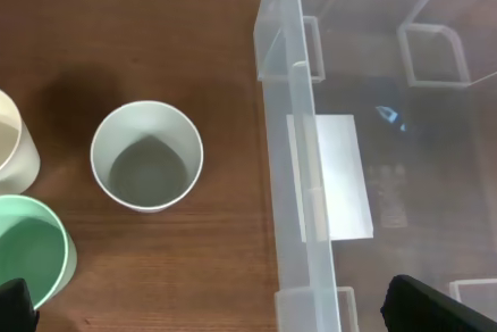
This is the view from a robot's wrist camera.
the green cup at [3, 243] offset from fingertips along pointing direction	15.9 cm.
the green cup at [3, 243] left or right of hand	Left.
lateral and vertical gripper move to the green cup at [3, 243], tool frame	16.3 cm to the left; 10.7 cm down.
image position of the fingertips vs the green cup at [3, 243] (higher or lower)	Lower.
